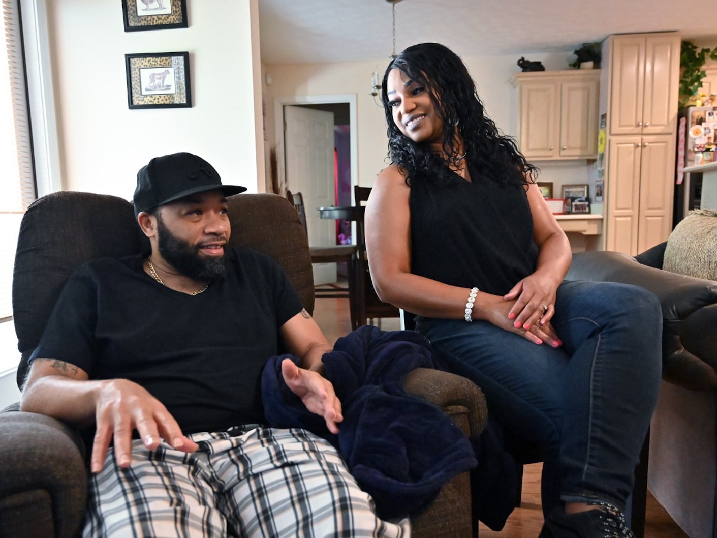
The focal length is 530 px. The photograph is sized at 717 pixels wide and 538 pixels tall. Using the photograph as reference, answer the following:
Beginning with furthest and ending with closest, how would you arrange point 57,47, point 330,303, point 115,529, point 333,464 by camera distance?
point 330,303
point 57,47
point 333,464
point 115,529

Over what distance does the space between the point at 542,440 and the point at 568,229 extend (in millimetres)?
4653

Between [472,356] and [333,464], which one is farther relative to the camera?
[472,356]

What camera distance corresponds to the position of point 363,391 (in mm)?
1037

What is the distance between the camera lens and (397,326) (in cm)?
443

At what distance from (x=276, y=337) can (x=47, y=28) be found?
2.34 m

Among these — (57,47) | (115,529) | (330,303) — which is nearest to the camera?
(115,529)

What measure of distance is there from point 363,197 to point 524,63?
2.83 meters

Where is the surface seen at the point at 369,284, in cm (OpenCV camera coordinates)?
(6, 9, 330)

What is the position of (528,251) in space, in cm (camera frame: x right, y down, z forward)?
(45, -5, 143)

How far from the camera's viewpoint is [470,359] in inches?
50.2

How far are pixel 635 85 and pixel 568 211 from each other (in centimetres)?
135

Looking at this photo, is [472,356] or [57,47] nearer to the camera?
[472,356]

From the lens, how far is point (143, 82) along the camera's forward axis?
2.66 meters

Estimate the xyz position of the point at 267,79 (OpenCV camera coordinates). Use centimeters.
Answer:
(-100, -207, 579)

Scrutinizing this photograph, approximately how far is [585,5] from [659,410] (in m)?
3.86

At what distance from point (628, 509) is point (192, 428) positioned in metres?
1.03

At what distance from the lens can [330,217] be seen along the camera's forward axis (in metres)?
3.66

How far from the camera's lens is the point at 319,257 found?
359cm

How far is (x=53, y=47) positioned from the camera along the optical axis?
2.65m

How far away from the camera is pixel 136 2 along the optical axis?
2.60m

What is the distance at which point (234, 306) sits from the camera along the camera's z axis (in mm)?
1243

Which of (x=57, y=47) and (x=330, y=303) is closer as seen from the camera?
(x=57, y=47)
